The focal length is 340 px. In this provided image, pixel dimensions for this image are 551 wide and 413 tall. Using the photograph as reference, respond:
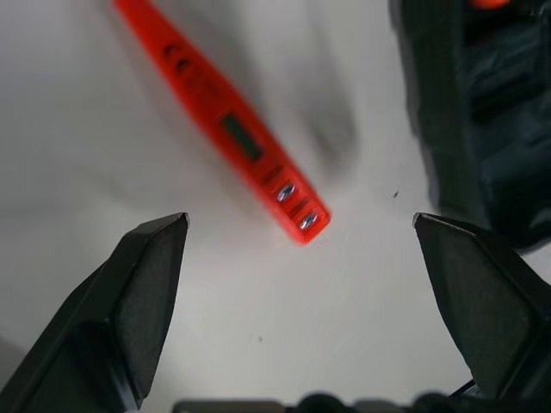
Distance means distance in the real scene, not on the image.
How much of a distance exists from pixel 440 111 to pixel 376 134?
0.02 meters

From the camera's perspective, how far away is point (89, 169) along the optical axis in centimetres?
10.6

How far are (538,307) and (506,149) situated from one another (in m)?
0.11

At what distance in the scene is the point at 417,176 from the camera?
15.2 cm

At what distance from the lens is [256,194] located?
0.12 meters

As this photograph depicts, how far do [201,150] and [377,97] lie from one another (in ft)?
0.23

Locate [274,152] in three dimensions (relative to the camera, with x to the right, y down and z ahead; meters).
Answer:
(0.000, -0.019, 0.116)

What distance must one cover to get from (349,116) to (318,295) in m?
0.08

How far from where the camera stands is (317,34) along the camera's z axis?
11.7 cm

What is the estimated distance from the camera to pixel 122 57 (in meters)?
0.10

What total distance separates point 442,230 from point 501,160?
0.08 m

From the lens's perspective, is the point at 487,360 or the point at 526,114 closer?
the point at 487,360

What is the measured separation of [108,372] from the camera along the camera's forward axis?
0.06m

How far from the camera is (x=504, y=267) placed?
6.9 cm

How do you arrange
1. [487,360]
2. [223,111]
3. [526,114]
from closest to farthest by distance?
[487,360] → [223,111] → [526,114]

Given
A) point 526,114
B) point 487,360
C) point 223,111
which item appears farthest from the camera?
point 526,114

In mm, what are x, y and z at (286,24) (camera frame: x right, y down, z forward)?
(4, -61, 113)

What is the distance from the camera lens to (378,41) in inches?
4.90

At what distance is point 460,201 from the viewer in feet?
0.47

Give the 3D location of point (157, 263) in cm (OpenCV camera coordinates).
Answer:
(-2.7, 1.3, 7.9)

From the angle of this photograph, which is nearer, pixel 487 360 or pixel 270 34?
pixel 487 360

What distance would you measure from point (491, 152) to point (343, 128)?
6.7 centimetres

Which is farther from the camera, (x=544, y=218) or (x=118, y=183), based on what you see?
(x=544, y=218)
